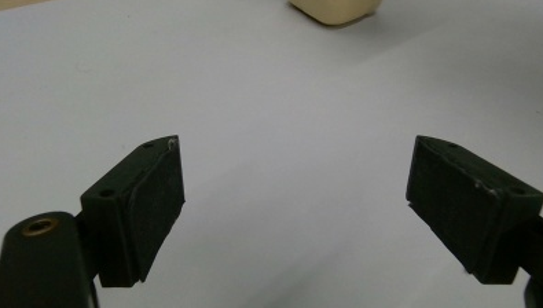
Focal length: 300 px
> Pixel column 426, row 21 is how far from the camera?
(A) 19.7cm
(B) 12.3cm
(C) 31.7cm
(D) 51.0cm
C
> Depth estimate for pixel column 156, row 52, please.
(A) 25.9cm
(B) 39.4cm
A
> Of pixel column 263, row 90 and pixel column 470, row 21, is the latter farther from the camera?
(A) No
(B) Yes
B
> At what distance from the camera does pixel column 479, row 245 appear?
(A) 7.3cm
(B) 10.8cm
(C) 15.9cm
A
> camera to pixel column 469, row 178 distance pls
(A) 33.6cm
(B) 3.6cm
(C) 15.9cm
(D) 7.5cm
D
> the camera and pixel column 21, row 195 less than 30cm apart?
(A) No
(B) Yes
B
